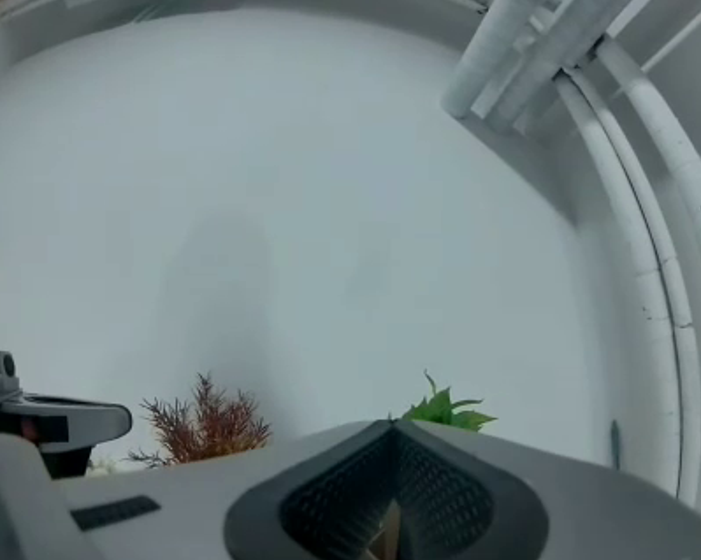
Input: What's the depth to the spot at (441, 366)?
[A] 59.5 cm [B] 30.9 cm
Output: A
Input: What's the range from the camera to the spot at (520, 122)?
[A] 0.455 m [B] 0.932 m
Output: B
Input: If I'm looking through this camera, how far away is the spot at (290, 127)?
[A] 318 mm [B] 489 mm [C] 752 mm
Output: C
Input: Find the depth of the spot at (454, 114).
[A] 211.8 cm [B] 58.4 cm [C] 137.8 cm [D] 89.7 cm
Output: D
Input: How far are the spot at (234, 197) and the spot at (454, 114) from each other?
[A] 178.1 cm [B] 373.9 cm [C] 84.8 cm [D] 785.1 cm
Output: C
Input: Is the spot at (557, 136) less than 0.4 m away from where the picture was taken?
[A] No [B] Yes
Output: A
